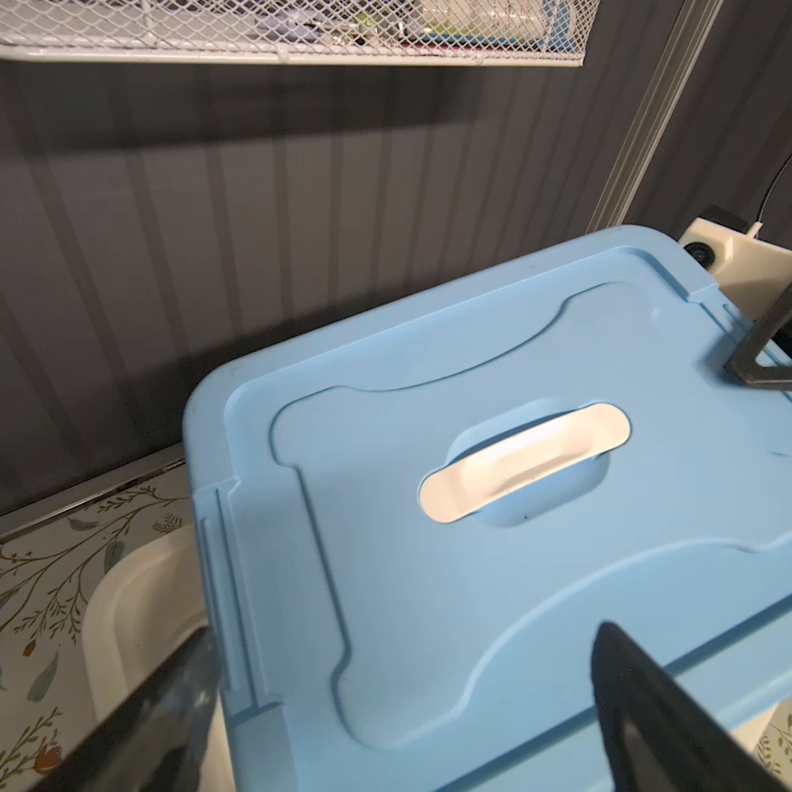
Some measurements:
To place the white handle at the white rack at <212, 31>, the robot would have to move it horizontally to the left in the image.
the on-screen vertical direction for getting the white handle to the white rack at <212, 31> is up
